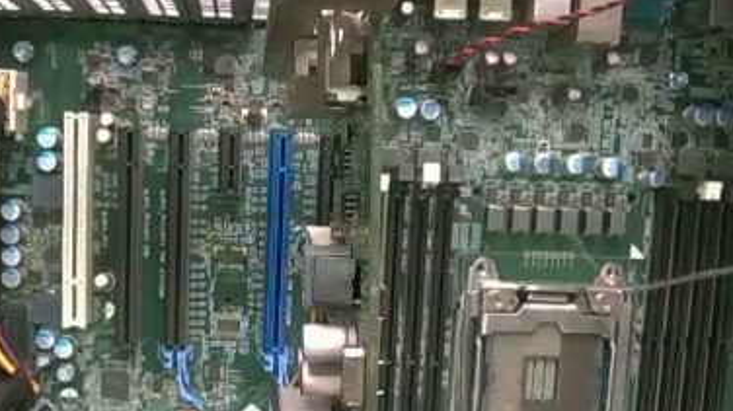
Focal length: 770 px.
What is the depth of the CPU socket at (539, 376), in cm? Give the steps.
Actual span ~ 7.7 cm
Edges: (453, 371), (624, 382)
Apparent span = sqrt((624 - 453)**2 + (382 - 371)**2) = 171 px
Distance from the camera = focal length * actual span / apparent span = 770 * 7.7 / 171 = 34.7 cm
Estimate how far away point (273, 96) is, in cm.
31.5
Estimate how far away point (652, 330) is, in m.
0.326
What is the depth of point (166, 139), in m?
0.315
